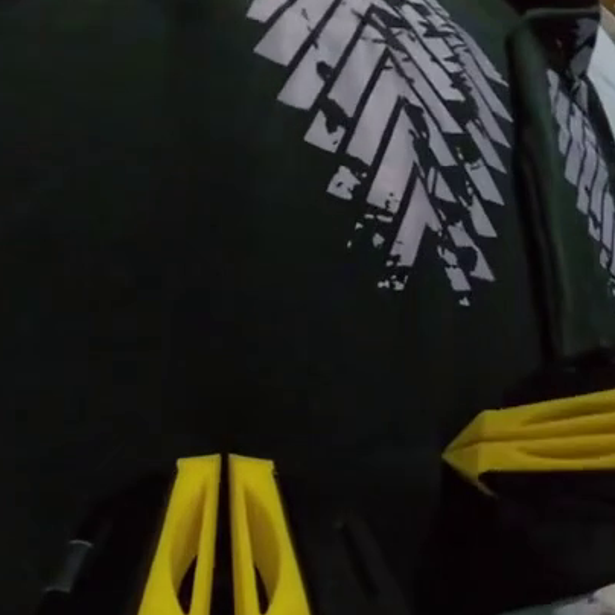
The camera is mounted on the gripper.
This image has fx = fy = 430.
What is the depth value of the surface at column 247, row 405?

Roughly 6.6 in

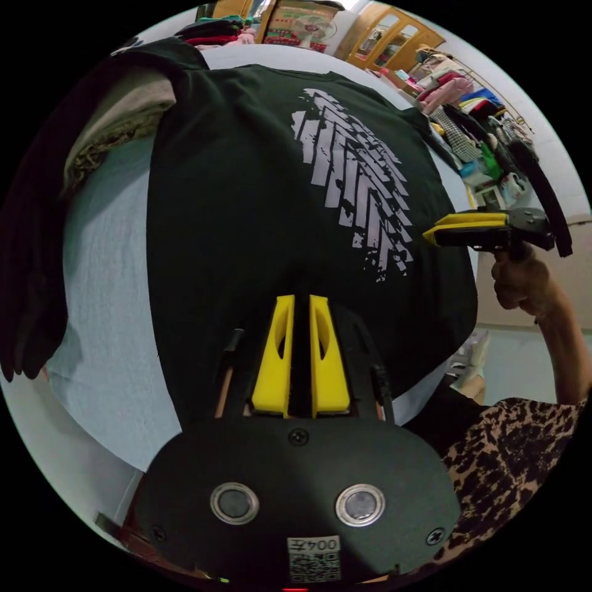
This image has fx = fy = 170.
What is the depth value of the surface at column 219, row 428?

Roughly 1.8 in

